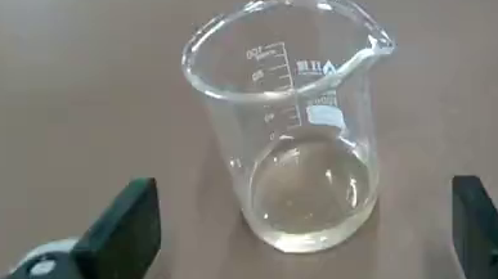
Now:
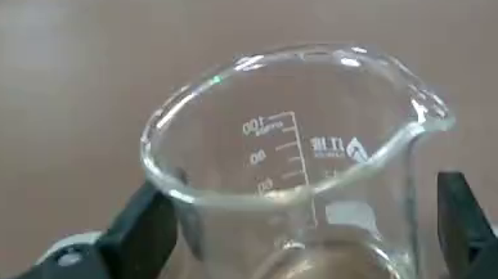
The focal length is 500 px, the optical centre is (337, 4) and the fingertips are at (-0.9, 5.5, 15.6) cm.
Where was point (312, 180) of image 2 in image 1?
[296, 87]
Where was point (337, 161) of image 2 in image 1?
[315, 77]
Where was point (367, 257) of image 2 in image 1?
[338, 147]
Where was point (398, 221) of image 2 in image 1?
[359, 119]
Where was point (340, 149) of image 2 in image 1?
[318, 69]
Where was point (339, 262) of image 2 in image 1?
[318, 151]
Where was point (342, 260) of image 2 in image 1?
[320, 149]
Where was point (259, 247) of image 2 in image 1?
[260, 137]
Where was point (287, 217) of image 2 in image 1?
[279, 115]
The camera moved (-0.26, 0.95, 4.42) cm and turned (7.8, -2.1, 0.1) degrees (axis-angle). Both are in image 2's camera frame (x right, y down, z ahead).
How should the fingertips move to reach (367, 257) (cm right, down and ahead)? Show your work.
Match in image 1: (338, 147)
Lens distortion: small
With the camera's turn undone = (338, 147) rotated by (-7.8, 2.1, -0.1) degrees = (357, 224)
Parallax in y = 224 - 257 = -33 px
Pixels from centre = 224 - 4 = 220 px
Depth = (focal length · move down - pixels from centre · move ahead) / parallax = (500 · 0.95 - 220 · 4.42) / (-33) = (475 - 972.4) / (-33) = -497.4 / (-33) = 15.1 cm
Right of the camera = (x - centre x) · depth / focal length = (367 - 337) · 15.1 / 500 = 0.9 cm
Down from the camera = (y - centre y) · depth / focal length = (257 - 4) · 15.1 / 500 = 7.6 cm
Offset = (right, down, depth) - fingertips = (0.9, 7.6, 15.1) - (-0.9, 5.5, 15.6) = (1.8, 2.1, -0.5) cm
Is that point where the fingertips would close? no
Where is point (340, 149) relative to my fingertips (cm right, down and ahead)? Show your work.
Match in image 1: (318, 69)
Lens distortion: small
With the camera's turn undone = (318, 69) rotated by (-7.8, 2.1, -0.1) degrees = (336, 140)
Parallax in y = 140 - 149 = -9 px, too small to triangulate
Estimated depth ≈ 13.7 cm
Right of the camera = (x - centre x) · depth / focal length = (340 - 337) · 13.7 / 500 = 0.1 cm
Down from the camera = (y - centre y) · depth / focal length = (149 - 4) · 13.7 / 500 = 4.0 cm
Offset = (right, down, depth) - fingertips = (0.1, 4.0, 13.7) - (-0.9, 5.5, 15.6) = (1.0, -1.5, -1.9) cm
Is that point where the fingertips would close? maybe
